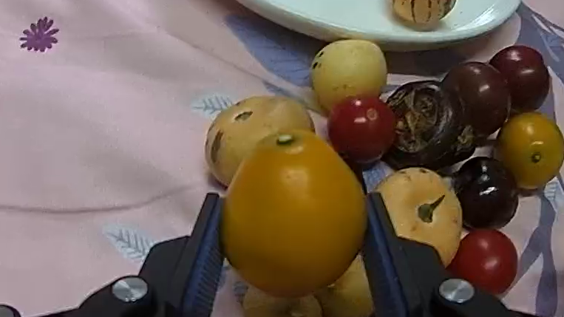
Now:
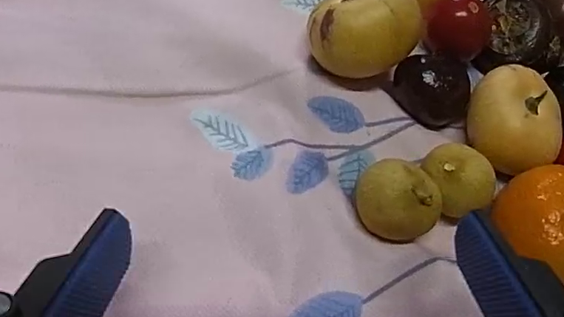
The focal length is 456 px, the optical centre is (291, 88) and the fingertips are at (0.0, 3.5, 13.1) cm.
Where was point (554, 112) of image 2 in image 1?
[451, 216]
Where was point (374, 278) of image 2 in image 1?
out of view
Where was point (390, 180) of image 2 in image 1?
[268, 303]
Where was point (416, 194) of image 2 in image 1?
[290, 315]
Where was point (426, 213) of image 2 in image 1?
out of view
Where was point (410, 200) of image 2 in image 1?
out of view
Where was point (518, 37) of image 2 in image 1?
[424, 133]
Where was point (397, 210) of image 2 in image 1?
out of view
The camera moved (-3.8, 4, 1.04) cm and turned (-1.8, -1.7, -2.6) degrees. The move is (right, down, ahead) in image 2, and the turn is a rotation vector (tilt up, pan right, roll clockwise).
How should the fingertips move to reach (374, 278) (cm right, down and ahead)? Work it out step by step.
In image 1: out of view, so can't triangulate
Estimated depth ≈ 13.4 cm
Right of the camera ≈ 2.6 cm
Down from the camera ≈ 6.0 cm
Offset = (right, down, depth) - fingertips = (2.6, 6.0, 13.4) - (0.0, 3.5, 13.1) = (2.6, 2.5, 0.3) cm
Would closing now pinch that exact spot? no
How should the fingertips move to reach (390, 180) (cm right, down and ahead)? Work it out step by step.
In image 1: (268, 303)
Lens distortion: large, but it has little effect on this depth
Corrected for the turn = (268, 303) rotated by (1.8, 1.7, 2.6) degrees = (273, 285)
Disparity in x = 273 - 390 = -117 px
Pixels from centre = 273 - 291 = -18 px
Depth = (focal length × move right - pixels from centre × move ahead) / disparity = (456 × (-3.8) - (-18) × 1.04) / (-117) = (-1732.8 - (-18.72)) / (-117) = -1714.08 / (-117) = 14.7 cm
Right of the camera ≈ 3.3 cm
Down from the camera ≈ 3.1 cm
Offset = (right, down, depth) - fingertips = (3.3, 3.1, 14.7) - (0.0, 3.5, 13.1) = (3.3, -0.4, 1.6) cm
Would closing now pinch that exact spot? no
